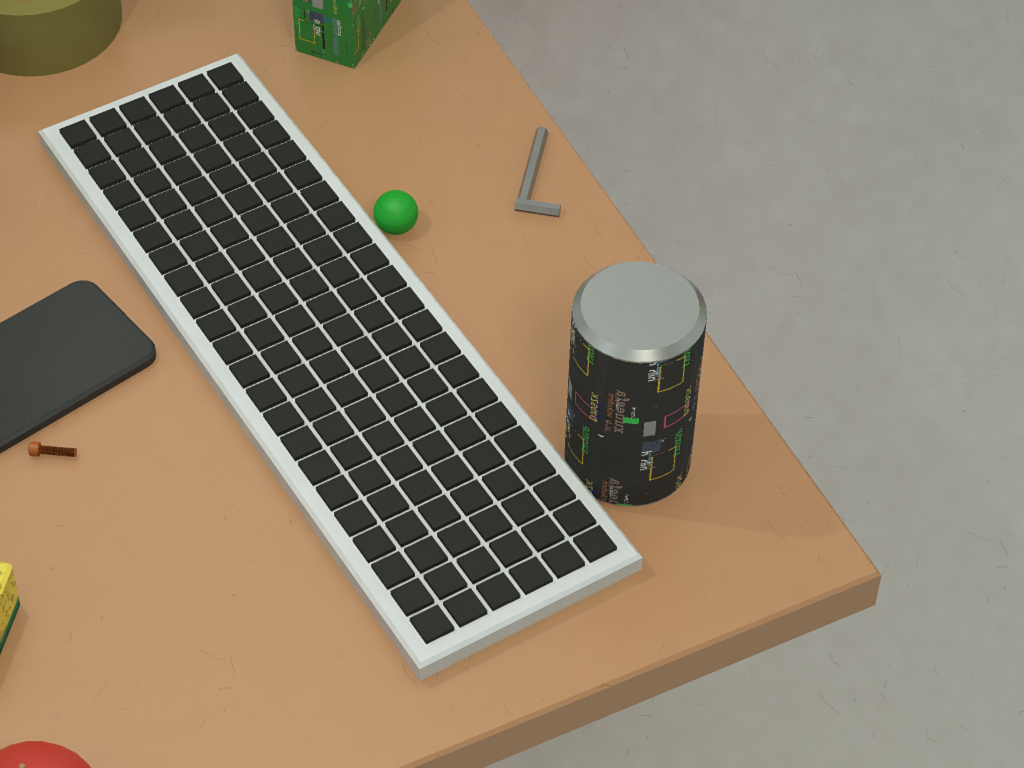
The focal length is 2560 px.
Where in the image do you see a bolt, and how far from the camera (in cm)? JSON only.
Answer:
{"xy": [50, 450], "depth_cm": 133.3}

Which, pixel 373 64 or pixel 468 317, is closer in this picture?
pixel 468 317

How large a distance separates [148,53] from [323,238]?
0.203m

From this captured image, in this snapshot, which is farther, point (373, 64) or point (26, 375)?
point (373, 64)

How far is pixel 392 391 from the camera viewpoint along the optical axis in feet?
4.421

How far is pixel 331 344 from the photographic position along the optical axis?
53.86 inches

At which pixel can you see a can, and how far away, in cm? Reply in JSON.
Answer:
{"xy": [634, 381], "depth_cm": 124.1}

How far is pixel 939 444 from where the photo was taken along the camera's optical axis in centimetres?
240.3

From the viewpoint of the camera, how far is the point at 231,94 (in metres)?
1.492

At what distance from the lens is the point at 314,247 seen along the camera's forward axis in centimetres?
141.4

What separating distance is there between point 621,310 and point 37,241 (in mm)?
375

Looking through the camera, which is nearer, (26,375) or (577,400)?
(577,400)

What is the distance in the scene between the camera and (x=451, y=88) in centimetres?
152.3

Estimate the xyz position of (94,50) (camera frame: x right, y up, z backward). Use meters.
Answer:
(-0.249, 0.199, -1.531)

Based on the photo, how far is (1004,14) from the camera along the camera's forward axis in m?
2.796

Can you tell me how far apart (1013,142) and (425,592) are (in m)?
1.553

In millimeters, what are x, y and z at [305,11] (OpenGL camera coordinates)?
(-122, 220, -1513)

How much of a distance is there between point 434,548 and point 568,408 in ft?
0.324

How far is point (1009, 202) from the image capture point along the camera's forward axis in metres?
2.610
